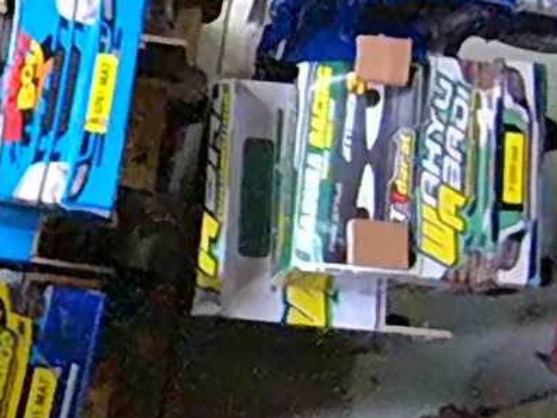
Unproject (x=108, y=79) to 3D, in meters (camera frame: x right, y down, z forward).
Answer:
(-0.072, -0.055, 0.361)

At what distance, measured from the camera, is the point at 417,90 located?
388 millimetres

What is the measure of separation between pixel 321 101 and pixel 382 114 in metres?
0.03

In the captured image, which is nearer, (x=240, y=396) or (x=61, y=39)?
(x=61, y=39)

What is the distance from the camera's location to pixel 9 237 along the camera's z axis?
42.9 centimetres

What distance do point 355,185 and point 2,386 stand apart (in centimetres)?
17.2

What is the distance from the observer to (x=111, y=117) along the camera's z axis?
358 mm

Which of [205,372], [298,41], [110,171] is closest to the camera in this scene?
[110,171]

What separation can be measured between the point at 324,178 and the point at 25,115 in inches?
5.26

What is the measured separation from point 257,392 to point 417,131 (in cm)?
34.7

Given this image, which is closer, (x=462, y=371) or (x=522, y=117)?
(x=522, y=117)

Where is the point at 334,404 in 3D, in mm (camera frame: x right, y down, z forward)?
(43, 152, 686)

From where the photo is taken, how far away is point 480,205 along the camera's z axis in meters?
0.38

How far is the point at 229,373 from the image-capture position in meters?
0.67

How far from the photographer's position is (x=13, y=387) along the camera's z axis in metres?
0.34

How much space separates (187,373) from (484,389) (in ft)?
0.75

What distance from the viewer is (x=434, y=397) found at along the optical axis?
69.2 cm

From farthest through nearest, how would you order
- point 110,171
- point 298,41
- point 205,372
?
point 205,372 > point 298,41 > point 110,171

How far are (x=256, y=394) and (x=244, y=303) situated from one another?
25.3 centimetres

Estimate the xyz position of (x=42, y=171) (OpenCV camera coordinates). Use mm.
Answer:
(-100, -16, 356)

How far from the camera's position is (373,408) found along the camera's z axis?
2.256ft

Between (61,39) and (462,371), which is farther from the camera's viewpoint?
(462,371)

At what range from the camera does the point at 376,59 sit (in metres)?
0.38
